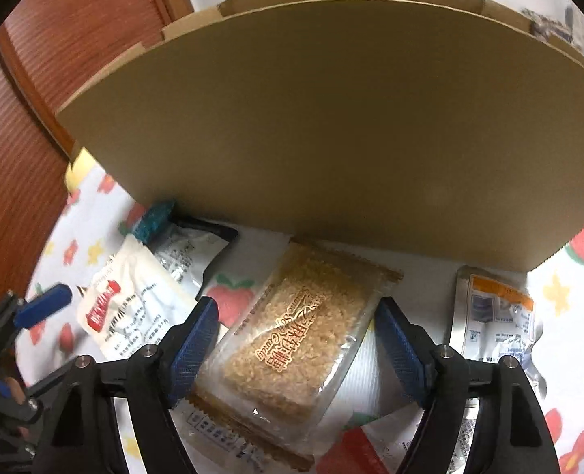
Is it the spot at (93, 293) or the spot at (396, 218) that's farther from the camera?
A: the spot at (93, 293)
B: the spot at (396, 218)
A

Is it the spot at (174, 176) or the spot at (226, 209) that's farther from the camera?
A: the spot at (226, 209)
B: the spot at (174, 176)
A

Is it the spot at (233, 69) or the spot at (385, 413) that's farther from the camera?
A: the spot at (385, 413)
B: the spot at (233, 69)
A

